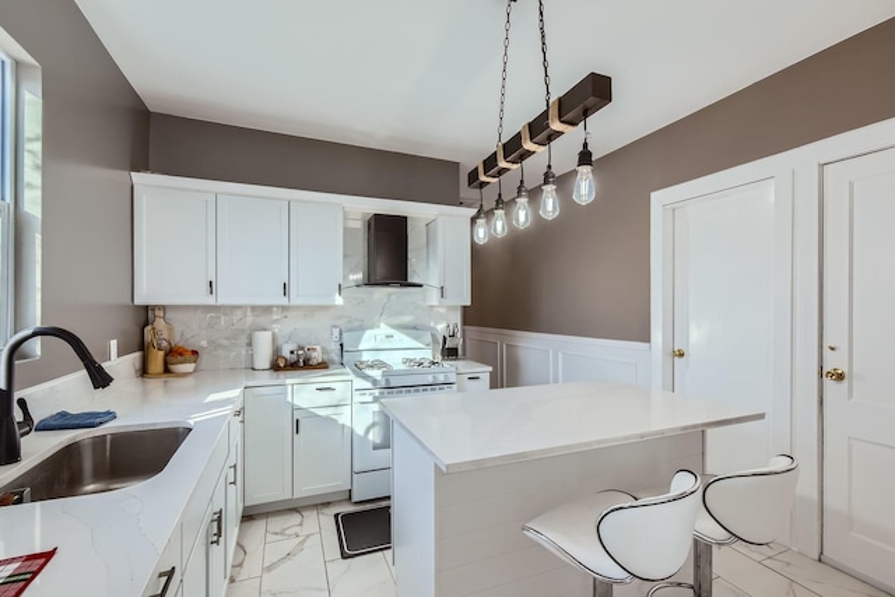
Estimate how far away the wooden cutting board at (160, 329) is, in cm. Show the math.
Edge pixels: (158, 305), (158, 349)
True size ≈ 30.2 cm
Size in pixels = 349 - 305 = 44 px
Focal length ≈ 400 px
Depth = focal length · true size / size in pixels = 400 · 30.2 / 44 = 274.5 cm
